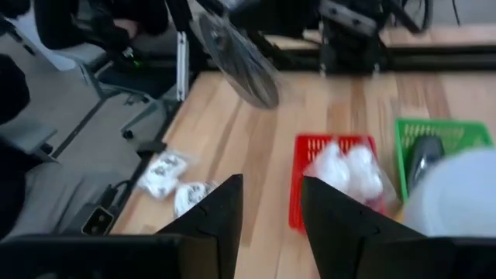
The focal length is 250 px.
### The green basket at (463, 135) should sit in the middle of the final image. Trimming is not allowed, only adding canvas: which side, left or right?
right

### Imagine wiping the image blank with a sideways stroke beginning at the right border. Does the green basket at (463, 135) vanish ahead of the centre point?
yes

